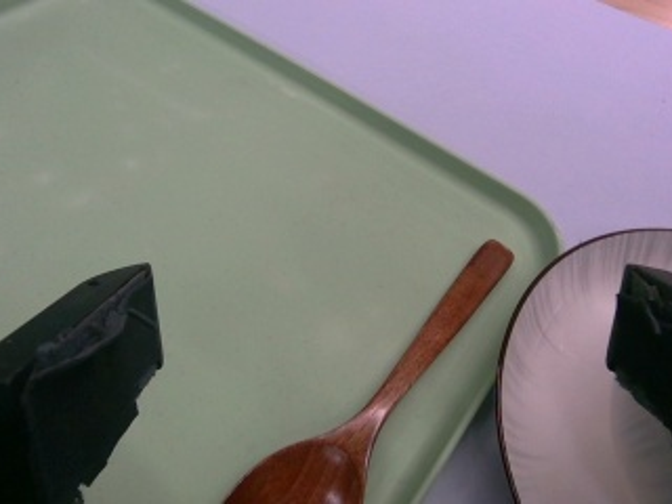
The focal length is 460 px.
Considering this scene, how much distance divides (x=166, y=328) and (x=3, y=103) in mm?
177

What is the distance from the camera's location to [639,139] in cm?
27.2

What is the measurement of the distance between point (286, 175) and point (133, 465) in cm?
14.6

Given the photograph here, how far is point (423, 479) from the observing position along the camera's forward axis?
0.518 feet

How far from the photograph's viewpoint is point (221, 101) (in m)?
0.27

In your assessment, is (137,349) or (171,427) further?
(171,427)

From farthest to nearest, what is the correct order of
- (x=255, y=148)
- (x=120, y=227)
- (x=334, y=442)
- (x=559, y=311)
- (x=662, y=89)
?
(x=662, y=89) → (x=255, y=148) → (x=120, y=227) → (x=559, y=311) → (x=334, y=442)

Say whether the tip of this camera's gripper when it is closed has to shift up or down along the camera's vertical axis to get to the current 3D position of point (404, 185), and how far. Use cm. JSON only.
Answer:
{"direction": "up", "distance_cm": 4.1}

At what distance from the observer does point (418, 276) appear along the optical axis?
0.21 m

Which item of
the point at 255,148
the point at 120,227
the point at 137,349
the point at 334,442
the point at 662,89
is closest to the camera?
the point at 137,349

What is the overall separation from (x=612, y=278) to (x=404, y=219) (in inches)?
3.79

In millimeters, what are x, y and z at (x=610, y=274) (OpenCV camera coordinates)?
(120, 10, 197)

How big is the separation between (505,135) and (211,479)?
0.23 metres

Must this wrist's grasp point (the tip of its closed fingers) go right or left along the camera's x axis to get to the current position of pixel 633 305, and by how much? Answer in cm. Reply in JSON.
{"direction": "right", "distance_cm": 4.2}

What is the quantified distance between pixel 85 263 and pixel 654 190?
0.30 metres

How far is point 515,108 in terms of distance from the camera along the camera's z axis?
28.2 centimetres

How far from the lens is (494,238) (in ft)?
0.73

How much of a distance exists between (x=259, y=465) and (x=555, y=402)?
115 millimetres

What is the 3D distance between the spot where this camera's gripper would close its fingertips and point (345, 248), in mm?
105

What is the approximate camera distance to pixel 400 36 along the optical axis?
1.040 feet

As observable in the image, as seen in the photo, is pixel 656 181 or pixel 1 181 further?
pixel 656 181

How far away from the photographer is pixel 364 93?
0.925ft

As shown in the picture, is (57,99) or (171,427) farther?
(57,99)

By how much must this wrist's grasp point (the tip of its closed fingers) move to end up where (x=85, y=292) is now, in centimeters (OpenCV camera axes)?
(-5.3, 0.0, -3.6)

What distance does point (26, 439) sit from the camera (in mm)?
57

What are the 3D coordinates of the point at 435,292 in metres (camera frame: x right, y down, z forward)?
(0.045, 0.019, 0.207)

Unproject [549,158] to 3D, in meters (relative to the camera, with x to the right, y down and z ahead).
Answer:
(0.123, -0.054, 0.260)
